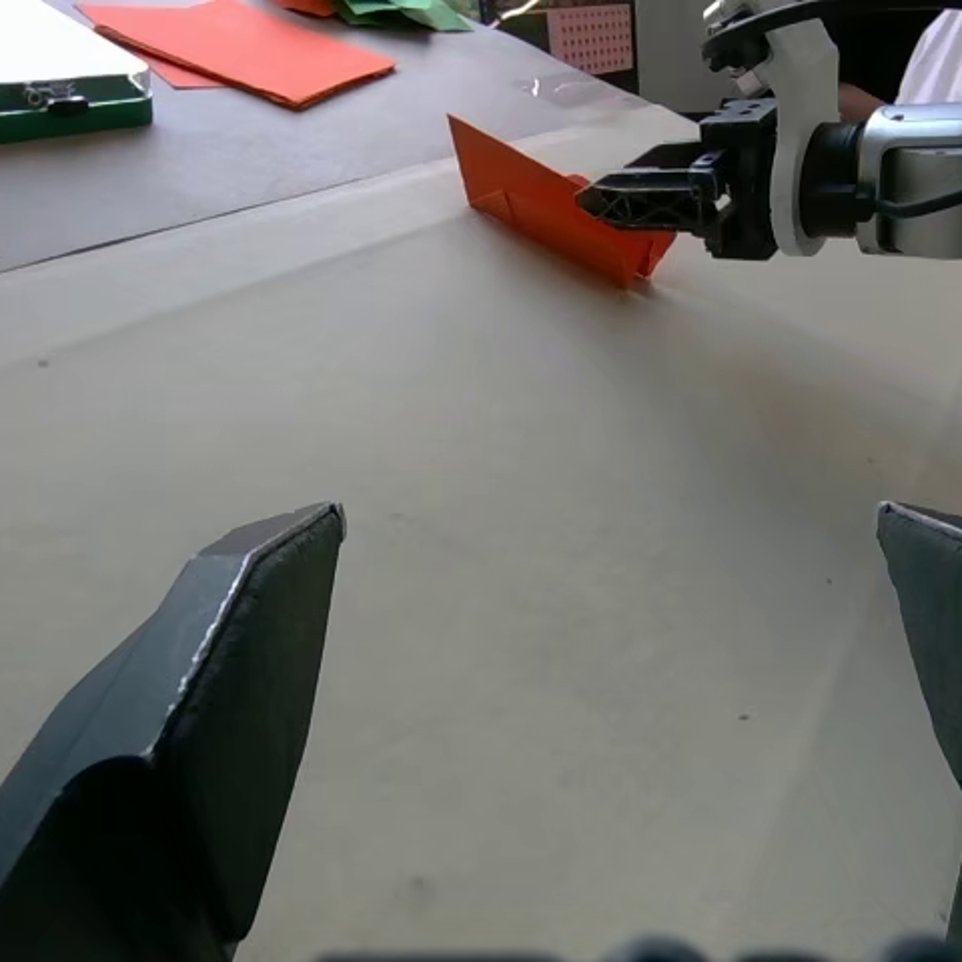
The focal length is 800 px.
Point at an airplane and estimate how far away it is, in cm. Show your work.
Position in the image: (552, 201)
Edge pixels: (455, 152), (659, 265)
Size in pixels = √((659 - 455)² + (265 - 152)²) = 233 px
Real size ≈ 12.6 cm
Distance from the camera = focal length × real size / size in pixels = 800 × 12.6 / 233 = 43.3 cm
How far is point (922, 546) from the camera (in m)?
0.093
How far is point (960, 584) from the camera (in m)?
0.084
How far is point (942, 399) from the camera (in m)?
0.407
